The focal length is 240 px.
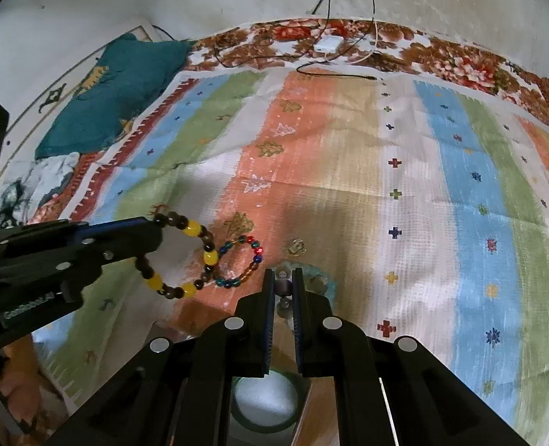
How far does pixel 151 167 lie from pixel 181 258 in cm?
22.3

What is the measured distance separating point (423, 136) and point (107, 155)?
0.688 meters

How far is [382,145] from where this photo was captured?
336mm

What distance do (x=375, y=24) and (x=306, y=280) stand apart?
874 millimetres

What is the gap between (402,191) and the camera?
28.4 cm

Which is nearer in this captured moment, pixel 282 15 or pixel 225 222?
pixel 225 222

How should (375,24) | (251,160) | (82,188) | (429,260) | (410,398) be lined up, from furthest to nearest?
(375,24) > (82,188) > (251,160) > (429,260) > (410,398)

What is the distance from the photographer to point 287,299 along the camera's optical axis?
4.90 inches

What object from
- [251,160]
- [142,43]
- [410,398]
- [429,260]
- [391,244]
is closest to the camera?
[410,398]

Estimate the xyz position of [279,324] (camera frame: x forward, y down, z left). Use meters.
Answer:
(0.225, 0.102, -0.005)

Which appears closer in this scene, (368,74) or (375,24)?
(368,74)

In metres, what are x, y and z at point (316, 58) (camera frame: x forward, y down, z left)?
(0.570, -0.475, -0.116)

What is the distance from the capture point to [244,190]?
0.331 meters

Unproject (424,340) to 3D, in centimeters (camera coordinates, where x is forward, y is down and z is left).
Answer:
(18.3, 11.7, -14.6)

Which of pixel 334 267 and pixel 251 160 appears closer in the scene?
pixel 334 267

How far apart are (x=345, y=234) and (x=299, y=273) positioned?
16.7cm

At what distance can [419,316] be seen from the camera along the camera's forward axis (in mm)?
198

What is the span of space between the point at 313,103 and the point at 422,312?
15.96 inches

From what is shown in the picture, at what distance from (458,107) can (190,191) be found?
0.580 metres

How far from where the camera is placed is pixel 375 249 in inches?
9.89

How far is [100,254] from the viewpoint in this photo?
9.6 cm

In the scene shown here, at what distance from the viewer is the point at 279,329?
0.730ft

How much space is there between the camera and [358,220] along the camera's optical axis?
27.6 centimetres
